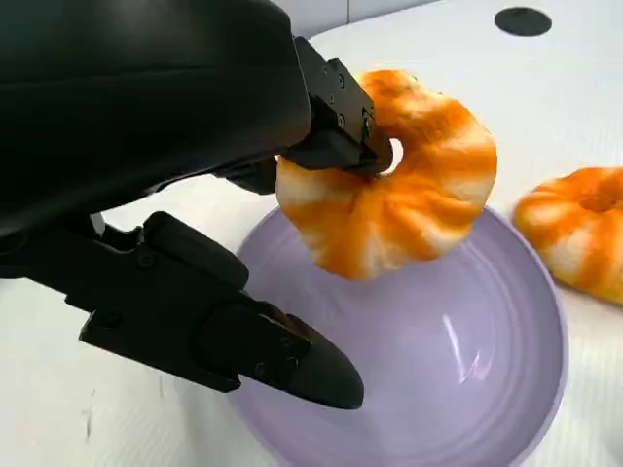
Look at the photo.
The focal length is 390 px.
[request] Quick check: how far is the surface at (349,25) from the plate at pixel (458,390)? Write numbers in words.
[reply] Thirty-nine centimetres.
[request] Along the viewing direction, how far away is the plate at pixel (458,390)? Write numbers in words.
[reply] Twenty-two centimetres.
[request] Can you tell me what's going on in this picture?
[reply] A black robotic gripper is holding an orange-and-white ring-shaped item above a round purple dish on a white surface, with a similar orange-and-white item off to the right.
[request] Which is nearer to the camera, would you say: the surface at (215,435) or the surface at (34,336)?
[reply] The surface at (215,435).
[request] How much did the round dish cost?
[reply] The photo can't tell me its price.
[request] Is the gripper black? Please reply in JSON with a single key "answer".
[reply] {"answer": "yes"}
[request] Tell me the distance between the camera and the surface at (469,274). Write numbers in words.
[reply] Twenty-five centimetres.
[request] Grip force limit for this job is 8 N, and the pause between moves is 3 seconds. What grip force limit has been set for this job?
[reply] 8 N
